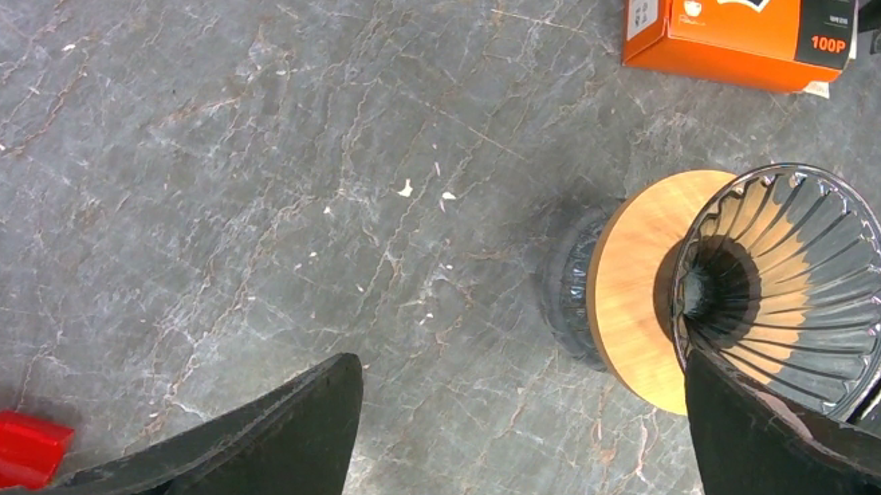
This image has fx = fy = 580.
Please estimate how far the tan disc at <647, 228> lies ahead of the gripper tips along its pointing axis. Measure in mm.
Roughly 115 millimeters ahead of the tips.
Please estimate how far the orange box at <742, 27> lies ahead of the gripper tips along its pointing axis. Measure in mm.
Roughly 253 millimeters ahead of the tips.
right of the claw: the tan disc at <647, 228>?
yes
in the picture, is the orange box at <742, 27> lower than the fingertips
No.
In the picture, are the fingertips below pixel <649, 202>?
Yes.
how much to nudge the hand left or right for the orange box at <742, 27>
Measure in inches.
5.1 inches right or so.
